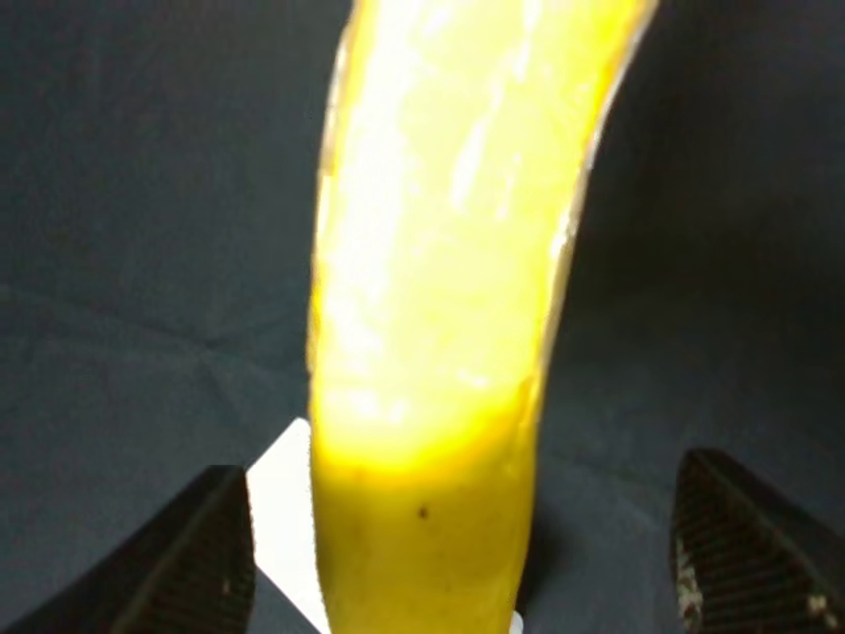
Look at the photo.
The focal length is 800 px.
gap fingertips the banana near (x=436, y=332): 4.3 centimeters
